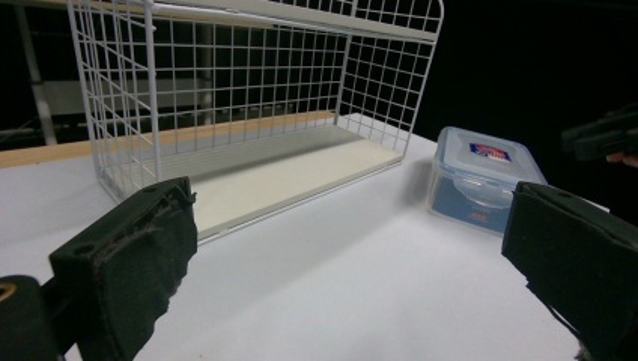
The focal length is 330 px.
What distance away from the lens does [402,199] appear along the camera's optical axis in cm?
42.7

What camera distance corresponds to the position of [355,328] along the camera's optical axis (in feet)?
0.777

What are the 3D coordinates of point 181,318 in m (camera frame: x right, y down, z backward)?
(-0.094, 0.094, -0.223)

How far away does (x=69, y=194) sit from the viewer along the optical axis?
0.327 m

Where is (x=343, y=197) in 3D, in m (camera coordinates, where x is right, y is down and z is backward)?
(0.031, 0.021, -0.409)

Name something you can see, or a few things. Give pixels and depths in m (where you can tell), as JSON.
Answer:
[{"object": "rack", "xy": [249, 113]}, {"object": "container", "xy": [482, 176], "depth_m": 0.360}]

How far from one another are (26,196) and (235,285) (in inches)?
9.32

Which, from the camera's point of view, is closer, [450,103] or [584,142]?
[584,142]

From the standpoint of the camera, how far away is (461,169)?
37.0cm

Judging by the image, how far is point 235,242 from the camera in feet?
0.988

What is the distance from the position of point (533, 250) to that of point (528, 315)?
24.6 cm

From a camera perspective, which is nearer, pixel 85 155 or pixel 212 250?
pixel 212 250

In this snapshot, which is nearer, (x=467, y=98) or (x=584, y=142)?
(x=584, y=142)

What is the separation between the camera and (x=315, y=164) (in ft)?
1.479

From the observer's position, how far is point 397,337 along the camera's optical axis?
0.771 feet

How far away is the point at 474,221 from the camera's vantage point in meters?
0.380

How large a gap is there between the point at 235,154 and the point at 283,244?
0.180 m

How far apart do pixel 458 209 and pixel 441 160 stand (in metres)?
0.061
